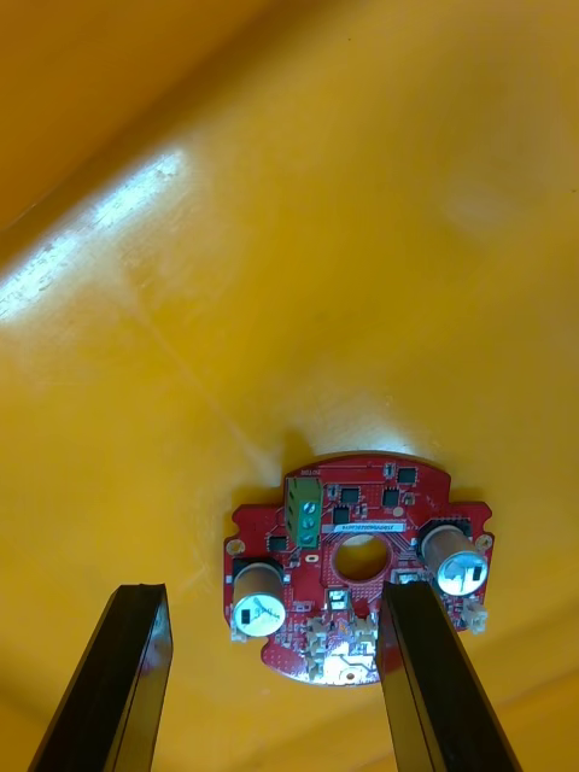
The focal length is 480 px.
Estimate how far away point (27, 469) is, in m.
0.144
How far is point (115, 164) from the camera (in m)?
0.111
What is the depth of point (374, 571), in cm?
16.3
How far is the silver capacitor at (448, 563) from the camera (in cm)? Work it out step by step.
Actual span: about 1.5 cm
Endpoints: (435, 575), (472, 544)
Span in pixels = sqrt((472 - 435)^2 + (575 - 544)^2) = 48 px
Distance from the camera = focal length * actual span / span in pixels = 480 * 1.5 / 48 = 15.0 cm
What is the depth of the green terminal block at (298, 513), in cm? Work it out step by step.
Actual span: about 1.1 cm
Endpoints: (286, 513), (321, 513)
Span in pixels = 321 - 286 = 35 px
Distance from the camera = focal length * actual span / span in pixels = 480 * 1.1 / 35 = 15.1 cm
